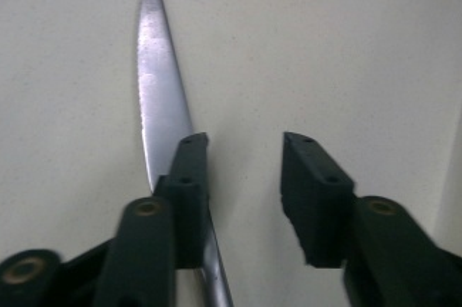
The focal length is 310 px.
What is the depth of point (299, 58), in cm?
15.2
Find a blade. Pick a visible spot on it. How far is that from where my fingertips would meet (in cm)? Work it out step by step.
Where the fingertips would meet: pixel (246, 157), depth ≈ 11.4 cm
Blade: pixel (164, 110), depth ≈ 13.0 cm
Ahead = object depth - fingertip depth = 13.0 - 11.4 = 1.6 cm
Right of the fingertips ≈ -3.3 cm
Down from the fingertips ≈ -1.9 cm
Straight-line distance = sqrt(ahead^2 + right^2 + down^2) = sqrt(1.6^2 + (-3.3)^2 + (-1.9)^2) = 4.1 cm
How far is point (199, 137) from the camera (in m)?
0.104
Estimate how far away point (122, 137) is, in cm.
12.9
